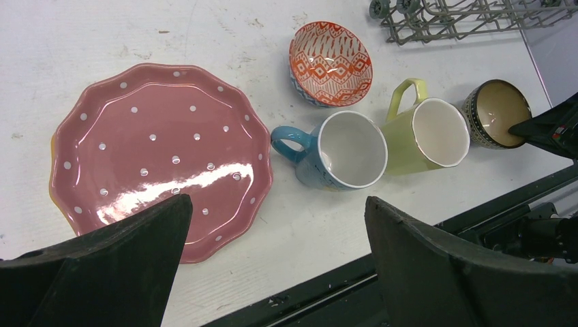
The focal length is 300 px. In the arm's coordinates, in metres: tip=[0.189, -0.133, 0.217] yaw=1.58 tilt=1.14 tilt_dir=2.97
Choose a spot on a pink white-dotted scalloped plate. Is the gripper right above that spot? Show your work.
Pink white-dotted scalloped plate: pixel (161, 135)
Spot straight below the gripper: (228, 216)
Error right in the picture ≈ -0.068 m
Error up in the picture ≈ 0.078 m
Picture right, in the arm's axes = (cos(yaw), sin(yaw)) = (cos(1.58), sin(1.58)) = (-0.009, 1.000)
Picture up, in the arm's axes = (-sin(yaw), cos(yaw)) = (-1.000, -0.009)
Move = error right * picture right + error up * picture up = -0.068 * (-0.009, 1.000) + 0.078 * (-1.000, -0.009) = (-0.077, -0.069) m
Target = tip + move = (0.189, -0.133) + (-0.077, -0.069) = (0.112, -0.202) m
Distance to move = sqrt((-0.077)^2 + (-0.069)^2) = 0.103 m
Lined up (within 0.02 m)? 0.103 >= 0.02, so no
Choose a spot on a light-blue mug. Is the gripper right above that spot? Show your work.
Light-blue mug: pixel (340, 161)
Spot straight below the gripper: (228, 216)
Error right in the picture ≈ 0.142 m
Error up in the picture ≈ 0.073 m
Picture right, in the arm's axes = (cos(yaw), sin(yaw)) = (cos(1.58), sin(1.58)) = (-0.009, 1.000)
Picture up, in the arm's axes = (-sin(yaw), cos(yaw)) = (-1.000, -0.009)
Move = error right * picture right + error up * picture up = 0.142 * (-0.009, 1.000) + 0.073 * (-1.000, -0.009) = (-0.074, 0.141) m
Target = tip + move = (0.189, -0.133) + (-0.074, 0.141) = (0.115, 0.008) m
Distance to move = sqrt((-0.074)^2 + 0.141^2) = 0.159 m
Lined up (within 0.02 m)? 0.159 >= 0.02, so no
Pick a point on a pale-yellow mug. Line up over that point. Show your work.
Pale-yellow mug: pixel (426, 134)
Spot straight below the gripper: (228, 216)
Error right in the picture ≈ 0.236 m
Error up in the picture ≈ 0.105 m
Picture right, in the arm's axes = (cos(yaw), sin(yaw)) = (cos(1.58), sin(1.58)) = (-0.009, 1.000)
Picture up, in the arm's axes = (-sin(yaw), cos(yaw)) = (-1.000, -0.009)
Move = error right * picture right + error up * picture up = 0.236 * (-0.009, 1.000) + 0.105 * (-1.000, -0.009) = (-0.107, 0.235) m
Target = tip + move = (0.189, -0.133) + (-0.107, 0.235) = (0.082, 0.102) m
Distance to move = sqrt((-0.107)^2 + 0.235^2) = 0.258 m
Already lined up (within 0.02 m)? 0.258 >= 0.02, so no
